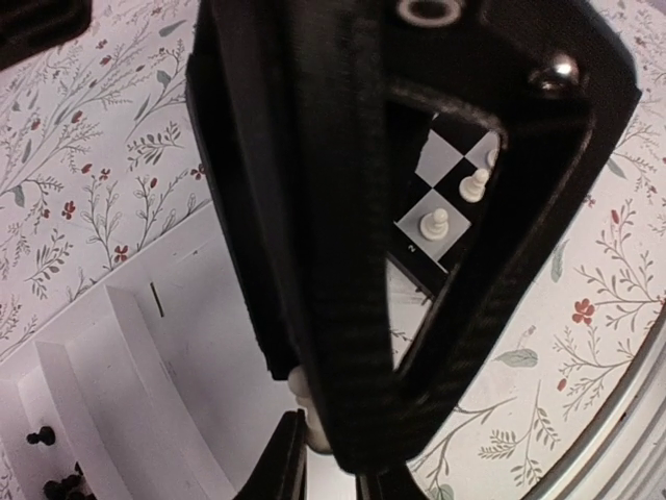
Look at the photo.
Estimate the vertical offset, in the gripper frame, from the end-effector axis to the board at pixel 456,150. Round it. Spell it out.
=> Up five centimetres.
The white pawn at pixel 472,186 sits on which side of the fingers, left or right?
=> Right.
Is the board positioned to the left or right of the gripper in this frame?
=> Right.
